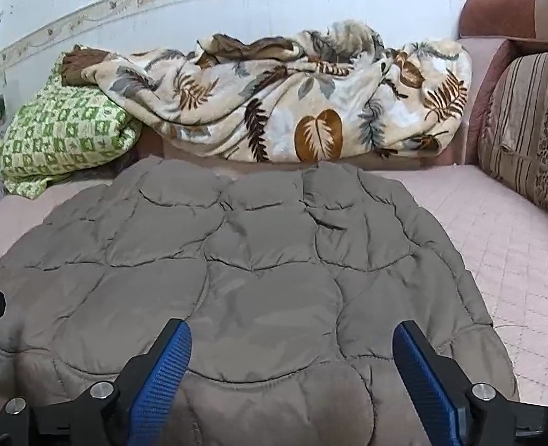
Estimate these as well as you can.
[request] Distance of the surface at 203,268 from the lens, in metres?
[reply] 0.241 metres
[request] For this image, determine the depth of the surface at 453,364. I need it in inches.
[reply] 3.1 inches
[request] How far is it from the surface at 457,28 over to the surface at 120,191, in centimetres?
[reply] 111.4 centimetres
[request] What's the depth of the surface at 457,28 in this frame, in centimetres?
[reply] 83.7 centimetres
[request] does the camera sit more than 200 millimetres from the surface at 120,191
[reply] yes
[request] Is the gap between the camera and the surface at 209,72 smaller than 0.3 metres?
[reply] no
